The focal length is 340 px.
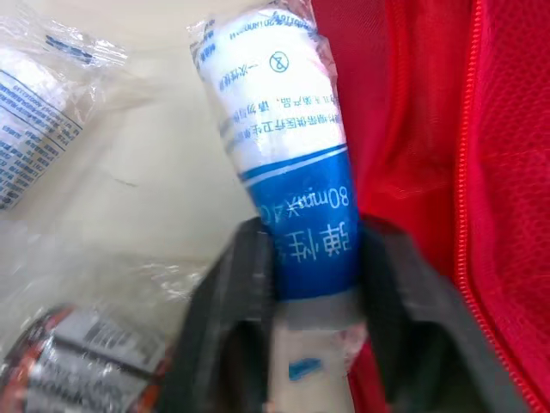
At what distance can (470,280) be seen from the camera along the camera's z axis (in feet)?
0.286

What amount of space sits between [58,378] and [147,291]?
0.095 ft

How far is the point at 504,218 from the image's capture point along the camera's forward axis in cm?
8.9

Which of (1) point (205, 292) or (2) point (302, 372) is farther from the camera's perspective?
(2) point (302, 372)

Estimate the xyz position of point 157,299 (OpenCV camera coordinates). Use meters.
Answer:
(-0.035, 0.027, 0.098)

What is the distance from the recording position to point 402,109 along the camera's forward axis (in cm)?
9.8

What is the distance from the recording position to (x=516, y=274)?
3.49 inches

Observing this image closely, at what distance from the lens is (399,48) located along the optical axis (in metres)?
0.095

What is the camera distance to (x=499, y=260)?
90mm

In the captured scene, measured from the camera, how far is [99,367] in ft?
0.274

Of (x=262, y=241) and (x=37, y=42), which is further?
(x=37, y=42)

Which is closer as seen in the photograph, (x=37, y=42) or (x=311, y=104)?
(x=311, y=104)

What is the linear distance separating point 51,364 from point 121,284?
0.083ft

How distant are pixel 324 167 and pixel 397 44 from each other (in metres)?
0.049

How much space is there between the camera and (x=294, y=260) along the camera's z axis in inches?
3.04

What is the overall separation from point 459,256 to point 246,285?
0.058m

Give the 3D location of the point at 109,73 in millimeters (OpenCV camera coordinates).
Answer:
(-53, -43, 107)

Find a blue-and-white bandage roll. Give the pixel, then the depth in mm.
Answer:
(289, 163), 74 mm
